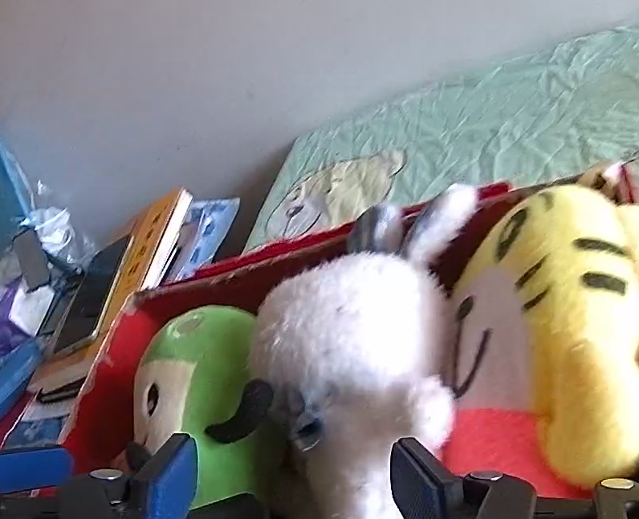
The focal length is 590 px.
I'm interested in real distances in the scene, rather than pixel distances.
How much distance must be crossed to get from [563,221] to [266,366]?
0.373 ft

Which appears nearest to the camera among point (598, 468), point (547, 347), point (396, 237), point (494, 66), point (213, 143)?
point (598, 468)

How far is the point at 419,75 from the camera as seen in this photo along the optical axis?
667mm

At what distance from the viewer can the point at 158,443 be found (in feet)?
0.754

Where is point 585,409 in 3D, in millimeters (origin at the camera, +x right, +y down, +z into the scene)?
(75, 41, 153)

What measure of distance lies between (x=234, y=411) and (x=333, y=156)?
1.534 ft

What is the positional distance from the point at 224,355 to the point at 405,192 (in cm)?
33.3

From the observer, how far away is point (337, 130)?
70.7 centimetres

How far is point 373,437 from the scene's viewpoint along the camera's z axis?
0.180 meters

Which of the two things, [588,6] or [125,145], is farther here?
[125,145]

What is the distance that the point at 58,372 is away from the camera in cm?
59.9

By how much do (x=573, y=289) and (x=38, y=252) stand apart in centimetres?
77.0

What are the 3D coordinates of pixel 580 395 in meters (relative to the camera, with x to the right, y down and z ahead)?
(0.074, 0.037, 0.155)

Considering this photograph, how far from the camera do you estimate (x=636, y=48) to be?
512 millimetres

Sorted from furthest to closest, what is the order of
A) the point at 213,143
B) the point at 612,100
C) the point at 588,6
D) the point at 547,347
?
1. the point at 213,143
2. the point at 588,6
3. the point at 612,100
4. the point at 547,347

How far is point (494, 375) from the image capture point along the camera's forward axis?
18.9cm

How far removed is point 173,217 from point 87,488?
2.052ft

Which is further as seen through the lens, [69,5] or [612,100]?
[69,5]

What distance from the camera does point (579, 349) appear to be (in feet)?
0.524

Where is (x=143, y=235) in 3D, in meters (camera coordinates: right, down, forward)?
(-0.209, -0.030, 0.693)

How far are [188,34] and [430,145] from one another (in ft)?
1.094

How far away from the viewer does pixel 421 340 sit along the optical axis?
20.1cm
